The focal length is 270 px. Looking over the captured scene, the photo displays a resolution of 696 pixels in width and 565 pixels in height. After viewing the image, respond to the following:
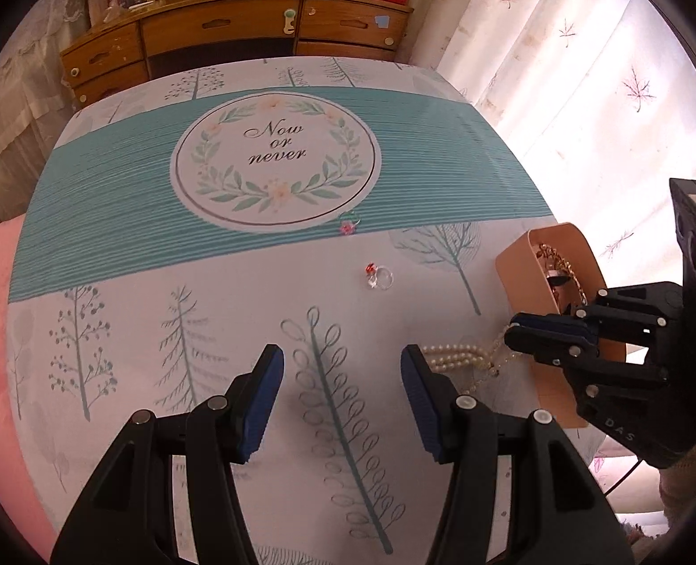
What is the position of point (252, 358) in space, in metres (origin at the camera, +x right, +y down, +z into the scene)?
(-0.058, 0.047, 0.157)

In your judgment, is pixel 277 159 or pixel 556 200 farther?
pixel 556 200

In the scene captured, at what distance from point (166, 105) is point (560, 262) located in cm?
48.9

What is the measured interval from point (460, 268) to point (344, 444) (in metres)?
0.162

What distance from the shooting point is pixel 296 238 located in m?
0.193

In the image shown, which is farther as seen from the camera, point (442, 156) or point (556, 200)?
point (556, 200)

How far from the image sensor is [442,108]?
1.055 feet

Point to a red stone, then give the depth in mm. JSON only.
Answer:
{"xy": [378, 275], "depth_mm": 196}

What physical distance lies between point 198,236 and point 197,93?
0.227 m

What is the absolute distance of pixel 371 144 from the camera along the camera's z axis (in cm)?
25.0

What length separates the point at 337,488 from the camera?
13.5 centimetres

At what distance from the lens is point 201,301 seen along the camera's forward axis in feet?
0.530

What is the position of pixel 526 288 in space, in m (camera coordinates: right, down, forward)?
(0.148, 0.006, 0.191)

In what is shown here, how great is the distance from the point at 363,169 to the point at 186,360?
212 millimetres

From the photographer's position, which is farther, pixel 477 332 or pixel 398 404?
pixel 477 332

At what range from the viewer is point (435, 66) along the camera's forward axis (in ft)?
1.746

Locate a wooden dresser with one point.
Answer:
(244, 28)

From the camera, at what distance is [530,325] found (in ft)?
0.484

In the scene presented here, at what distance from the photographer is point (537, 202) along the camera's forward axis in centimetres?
28.6
